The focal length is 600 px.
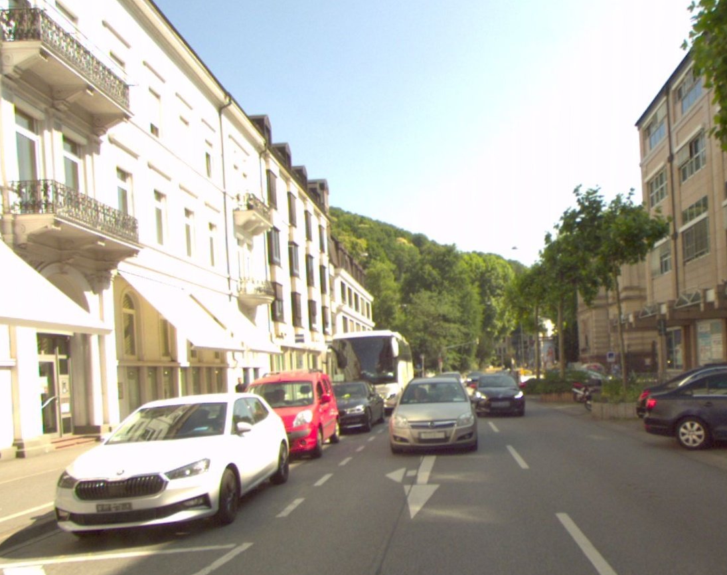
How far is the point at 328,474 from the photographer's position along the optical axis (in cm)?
1055

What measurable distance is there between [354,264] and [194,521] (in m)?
61.8

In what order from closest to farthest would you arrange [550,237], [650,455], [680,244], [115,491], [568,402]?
[115,491] → [650,455] → [550,237] → [568,402] → [680,244]

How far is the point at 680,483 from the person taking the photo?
25.3 ft

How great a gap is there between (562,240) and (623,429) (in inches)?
238

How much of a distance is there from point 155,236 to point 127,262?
103 inches

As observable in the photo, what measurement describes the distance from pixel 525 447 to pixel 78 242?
1266cm

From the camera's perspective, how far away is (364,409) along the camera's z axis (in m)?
16.8

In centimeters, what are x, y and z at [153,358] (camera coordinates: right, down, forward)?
(-687, 254, 2186)

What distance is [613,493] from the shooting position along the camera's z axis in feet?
24.0

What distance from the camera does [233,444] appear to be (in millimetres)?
7496

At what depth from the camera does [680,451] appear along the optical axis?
10.1 meters

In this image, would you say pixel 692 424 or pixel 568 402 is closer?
pixel 692 424

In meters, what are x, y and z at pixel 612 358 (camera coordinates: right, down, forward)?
(22.18, 6.11, 50.04)

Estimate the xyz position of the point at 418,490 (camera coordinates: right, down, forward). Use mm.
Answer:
(820, 2859, 8187)

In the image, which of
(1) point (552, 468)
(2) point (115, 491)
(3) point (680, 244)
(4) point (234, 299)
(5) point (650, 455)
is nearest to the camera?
(2) point (115, 491)

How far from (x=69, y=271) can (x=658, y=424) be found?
15363mm

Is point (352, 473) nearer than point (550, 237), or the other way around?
point (352, 473)

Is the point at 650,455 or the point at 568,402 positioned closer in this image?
the point at 650,455

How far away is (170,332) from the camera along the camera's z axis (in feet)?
77.7

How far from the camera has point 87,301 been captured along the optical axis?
60.9ft

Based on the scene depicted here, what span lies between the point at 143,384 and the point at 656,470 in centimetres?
1704

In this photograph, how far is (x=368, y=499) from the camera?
7978 millimetres
